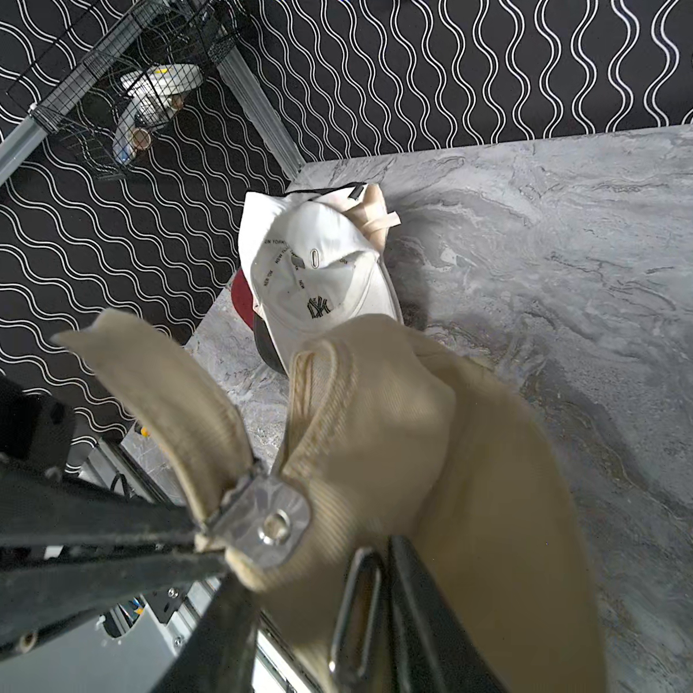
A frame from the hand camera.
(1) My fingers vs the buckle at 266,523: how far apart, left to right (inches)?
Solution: 0.6 to the left
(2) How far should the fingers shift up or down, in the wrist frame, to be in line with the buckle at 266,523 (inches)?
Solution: 0.3 up
